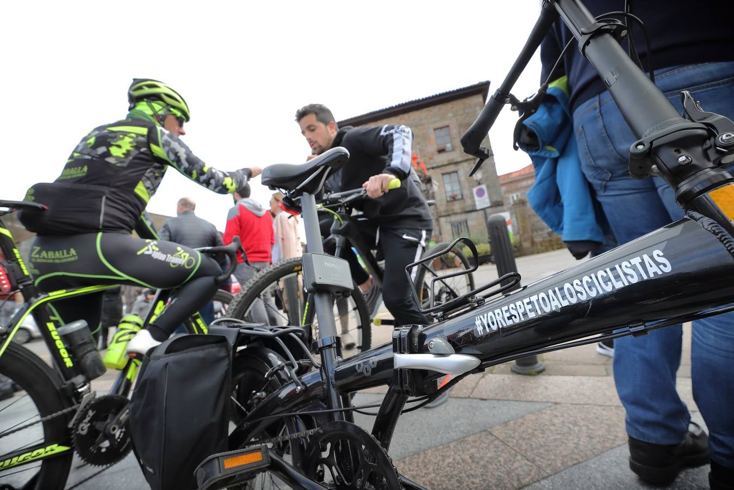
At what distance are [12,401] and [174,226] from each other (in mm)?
2442

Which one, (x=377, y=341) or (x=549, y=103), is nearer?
(x=549, y=103)

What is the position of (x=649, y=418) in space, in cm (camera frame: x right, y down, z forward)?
(93, 57, 116)

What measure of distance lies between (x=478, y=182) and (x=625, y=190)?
72.8 feet

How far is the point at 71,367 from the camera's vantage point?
1.68 m

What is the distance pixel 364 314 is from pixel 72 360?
1533mm

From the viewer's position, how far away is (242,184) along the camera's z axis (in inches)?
85.0

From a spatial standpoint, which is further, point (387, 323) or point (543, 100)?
point (387, 323)

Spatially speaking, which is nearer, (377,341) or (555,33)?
(555,33)

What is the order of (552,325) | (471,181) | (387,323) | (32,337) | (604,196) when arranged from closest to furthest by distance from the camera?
1. (552,325)
2. (604,196)
3. (387,323)
4. (32,337)
5. (471,181)

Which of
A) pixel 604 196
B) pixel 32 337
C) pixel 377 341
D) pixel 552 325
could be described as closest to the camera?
pixel 552 325

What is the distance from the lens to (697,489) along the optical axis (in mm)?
1101

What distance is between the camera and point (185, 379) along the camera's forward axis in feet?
3.62

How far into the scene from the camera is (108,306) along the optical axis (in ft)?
8.91

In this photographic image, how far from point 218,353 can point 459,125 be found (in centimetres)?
2667

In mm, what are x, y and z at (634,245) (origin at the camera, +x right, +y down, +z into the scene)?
(483, 0, 639)

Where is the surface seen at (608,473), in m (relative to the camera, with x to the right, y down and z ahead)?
(0.82, 0.78, 1.21)

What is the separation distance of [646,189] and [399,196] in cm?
131

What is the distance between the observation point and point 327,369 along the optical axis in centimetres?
114

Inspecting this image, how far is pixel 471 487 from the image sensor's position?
1.25 meters

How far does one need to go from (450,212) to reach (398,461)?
24727mm

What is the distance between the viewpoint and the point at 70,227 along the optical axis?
1.72m

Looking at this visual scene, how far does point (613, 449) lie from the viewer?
133cm
